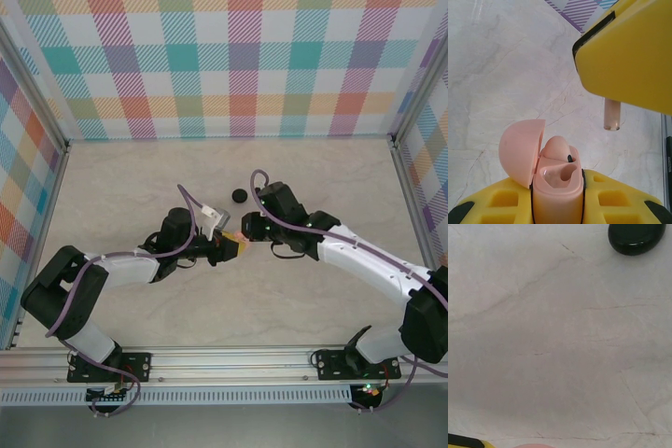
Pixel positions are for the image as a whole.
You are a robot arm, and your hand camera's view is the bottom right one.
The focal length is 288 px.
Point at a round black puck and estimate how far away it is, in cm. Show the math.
Position in the image: (637, 226)
Opposite edges: (608, 228), (665, 228)
Size in the image = 665 - 608 = 57 px
Actual size ≈ 4.7 cm
Depth = focal length × actual size / size in the image = 288 × 4.7 / 57 = 23.7 cm
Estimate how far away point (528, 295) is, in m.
0.30
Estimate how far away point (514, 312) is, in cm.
30.6
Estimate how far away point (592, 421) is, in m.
0.25
